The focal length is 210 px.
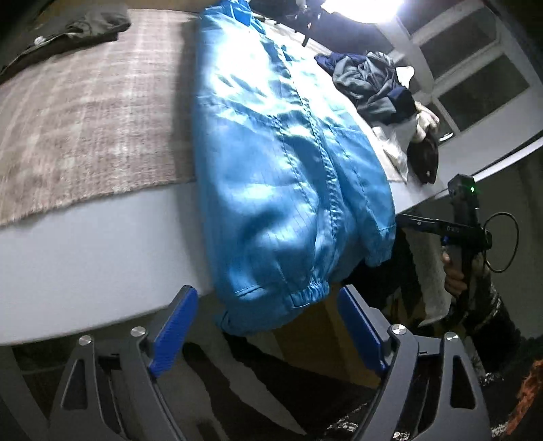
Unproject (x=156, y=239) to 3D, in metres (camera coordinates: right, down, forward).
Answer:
(-0.071, 0.006, 0.117)

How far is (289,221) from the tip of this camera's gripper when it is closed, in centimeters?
4.3

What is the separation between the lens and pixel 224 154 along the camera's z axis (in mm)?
130

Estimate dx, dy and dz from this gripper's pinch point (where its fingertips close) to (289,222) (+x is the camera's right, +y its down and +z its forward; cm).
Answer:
(1.3, -4.0, 0.8)

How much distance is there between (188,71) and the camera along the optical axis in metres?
0.18

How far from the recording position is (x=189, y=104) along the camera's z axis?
6.57 inches

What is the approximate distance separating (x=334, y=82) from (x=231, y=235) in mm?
472

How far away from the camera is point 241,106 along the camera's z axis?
151mm

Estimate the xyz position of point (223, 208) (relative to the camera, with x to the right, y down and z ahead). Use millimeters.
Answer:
(-28, -13, 121)

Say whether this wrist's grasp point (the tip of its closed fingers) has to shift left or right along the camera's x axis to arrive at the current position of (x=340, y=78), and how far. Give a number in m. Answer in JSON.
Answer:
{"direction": "right", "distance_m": 0.170}

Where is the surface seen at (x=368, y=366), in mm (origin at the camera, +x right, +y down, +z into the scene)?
(41, 57, 66)

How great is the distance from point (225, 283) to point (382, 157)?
39.3 centimetres

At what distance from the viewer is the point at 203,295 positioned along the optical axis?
0.411 ft

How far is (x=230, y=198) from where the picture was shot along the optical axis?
0.12 meters

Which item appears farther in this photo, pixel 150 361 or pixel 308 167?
pixel 308 167

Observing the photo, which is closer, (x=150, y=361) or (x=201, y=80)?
(x=150, y=361)

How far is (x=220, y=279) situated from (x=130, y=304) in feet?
0.20

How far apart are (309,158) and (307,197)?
42 mm

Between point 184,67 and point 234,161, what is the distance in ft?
0.57

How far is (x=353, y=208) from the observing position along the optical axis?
20.2 cm

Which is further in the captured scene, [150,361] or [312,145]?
[312,145]

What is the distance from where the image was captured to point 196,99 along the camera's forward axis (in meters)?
0.14

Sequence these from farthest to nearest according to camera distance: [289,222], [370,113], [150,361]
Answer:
[370,113]
[289,222]
[150,361]

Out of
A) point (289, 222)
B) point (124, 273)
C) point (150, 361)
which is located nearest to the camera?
point (150, 361)

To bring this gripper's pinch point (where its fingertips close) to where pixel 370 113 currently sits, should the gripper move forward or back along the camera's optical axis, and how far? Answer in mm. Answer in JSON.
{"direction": "forward", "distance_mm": 258}

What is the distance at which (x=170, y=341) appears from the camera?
0.237ft

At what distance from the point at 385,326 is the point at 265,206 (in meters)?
0.10
